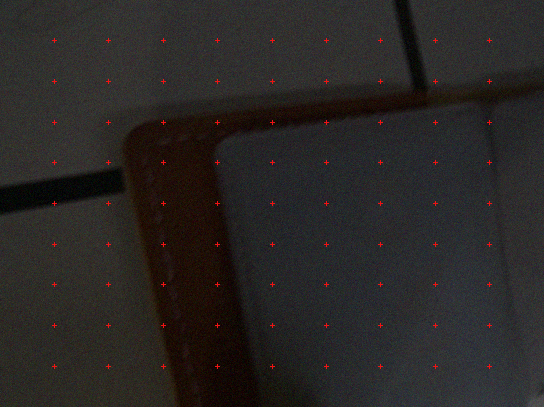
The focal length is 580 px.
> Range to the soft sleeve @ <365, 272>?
99 mm
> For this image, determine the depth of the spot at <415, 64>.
119 mm
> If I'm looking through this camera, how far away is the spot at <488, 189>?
110 mm
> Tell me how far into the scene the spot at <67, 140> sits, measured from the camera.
91 mm
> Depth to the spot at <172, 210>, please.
93 mm
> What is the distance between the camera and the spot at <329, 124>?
100 mm
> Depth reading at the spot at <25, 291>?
87 mm
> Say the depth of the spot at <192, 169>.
94 mm
